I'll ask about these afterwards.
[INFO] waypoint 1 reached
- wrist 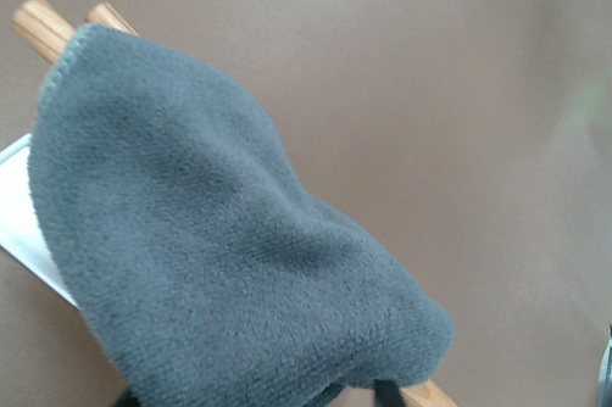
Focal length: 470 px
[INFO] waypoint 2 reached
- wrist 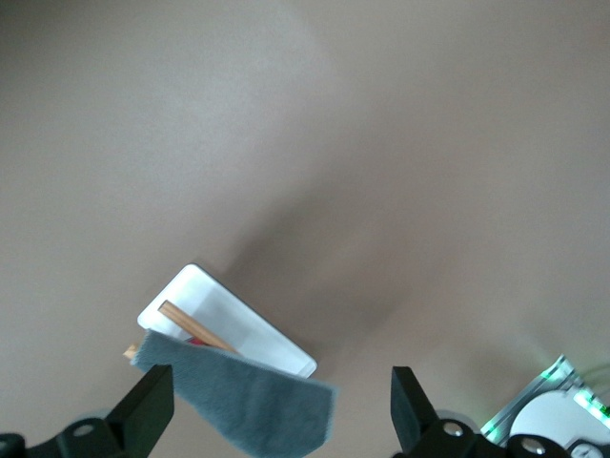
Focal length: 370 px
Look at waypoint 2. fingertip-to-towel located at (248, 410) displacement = Left 3.4 centimeters, down 8.0 centimeters, forward 10.4 centimeters
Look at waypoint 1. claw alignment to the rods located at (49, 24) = Left 7.3 centimeters, up 12.8 centimeters
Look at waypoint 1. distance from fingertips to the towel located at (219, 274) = 5.5 centimeters
